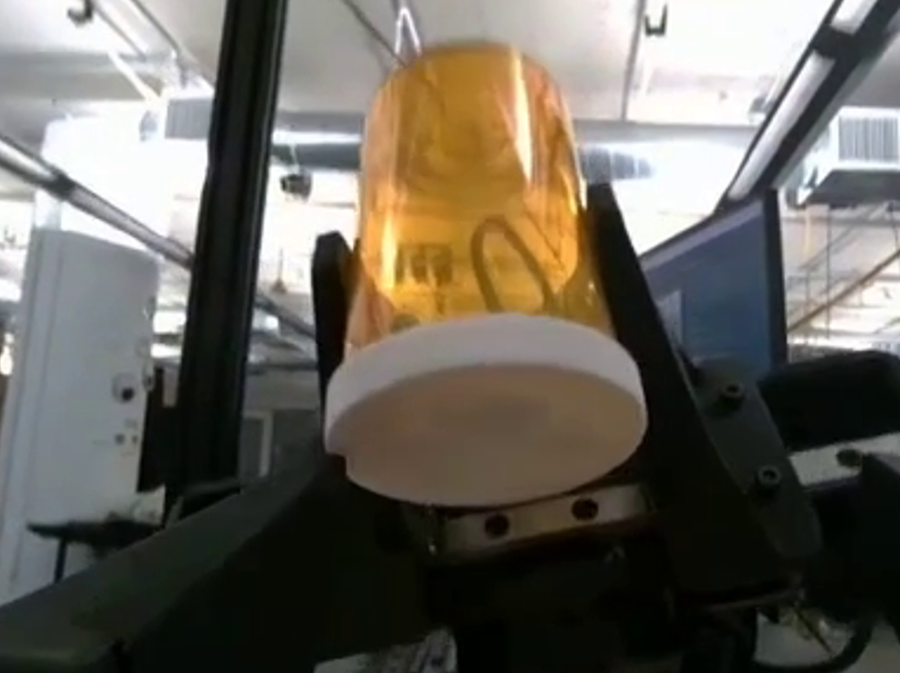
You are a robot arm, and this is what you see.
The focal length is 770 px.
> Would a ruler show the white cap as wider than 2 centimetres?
Yes.
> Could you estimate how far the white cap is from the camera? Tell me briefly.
Maybe 9.8 centimetres.
